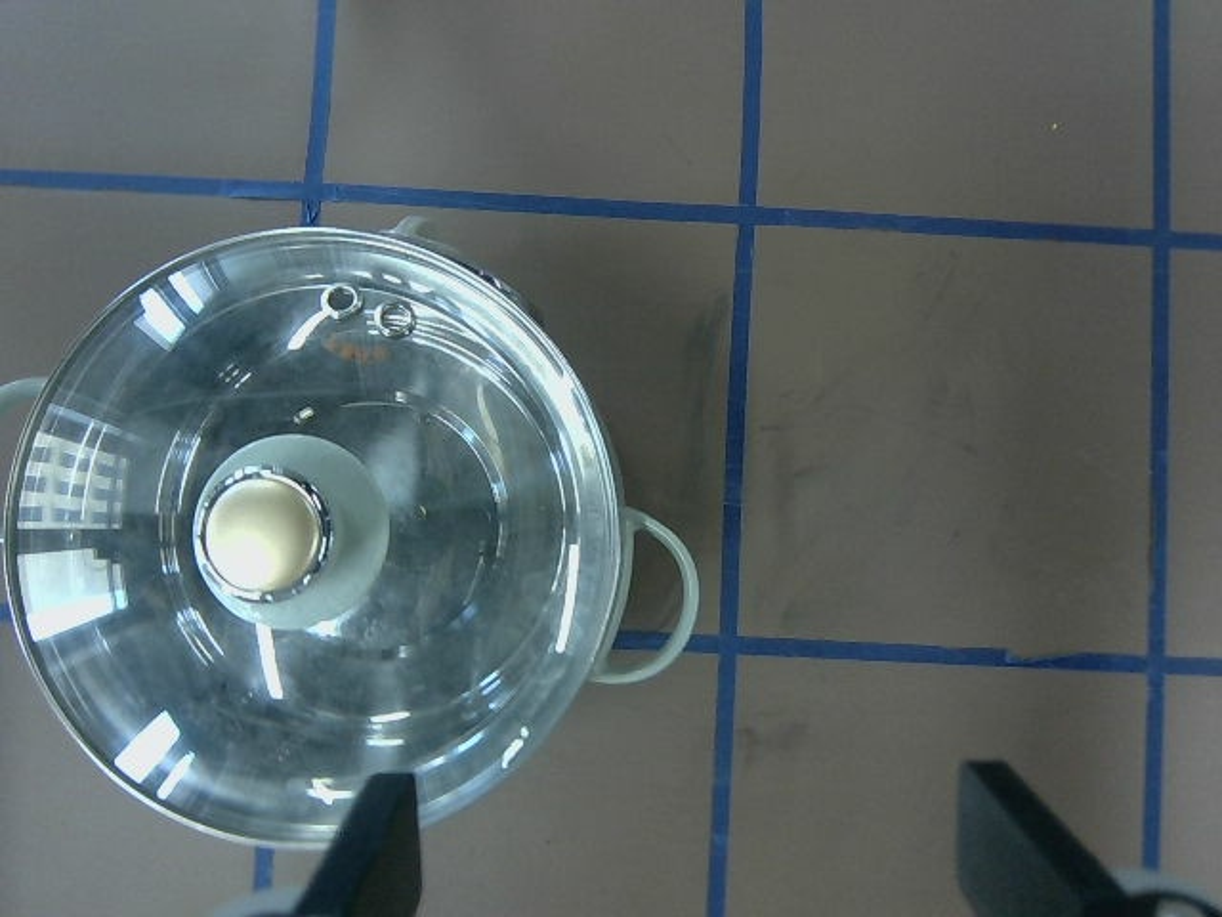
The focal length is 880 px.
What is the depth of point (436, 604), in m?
0.411
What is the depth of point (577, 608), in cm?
36.0
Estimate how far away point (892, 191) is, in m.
0.495
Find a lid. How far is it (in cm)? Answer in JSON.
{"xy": [312, 545], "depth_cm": 28.5}
